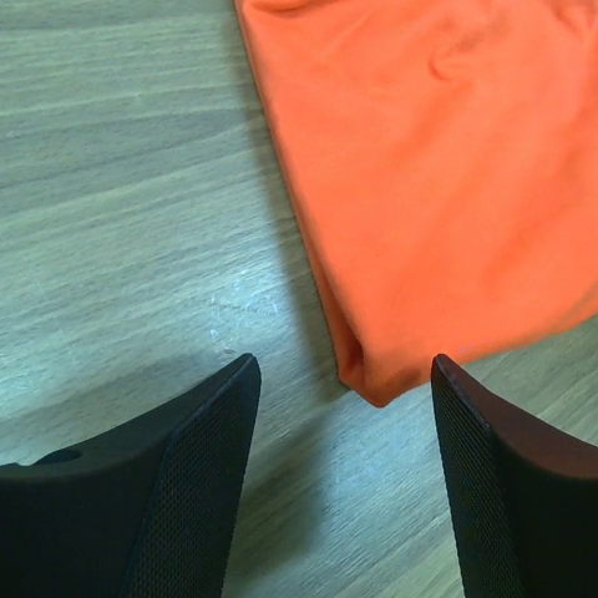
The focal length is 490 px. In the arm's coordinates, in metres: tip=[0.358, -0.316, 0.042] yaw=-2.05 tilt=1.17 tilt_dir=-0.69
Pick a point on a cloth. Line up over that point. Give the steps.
Cloth: pixel (486, 187)
Where the gripper would land: (313, 374)
Error right in the picture ≈ 0.066 m
Error up in the picture ≈ 0.077 m
Picture right, in the arm's axes = (cos(yaw), sin(yaw)) = (cos(-2.05), sin(-2.05)) = (-0.461, -0.887)
Picture up, in the arm's axes = (-sin(yaw), cos(yaw)) = (0.887, -0.461)
Move = error right × picture right + error up × picture up = 0.066 × (-0.461, -0.887) + 0.077 × (0.887, -0.461) = (0.038, -0.094) m
Goal = tip + move = (0.358, -0.316) + (0.038, -0.094) = (0.396, -0.410) m
Distance to move = √(0.038² + (-0.094)²) = 0.101 m
Lined up already (within 0.02 m)? 0.101 ≥ 0.02, so no
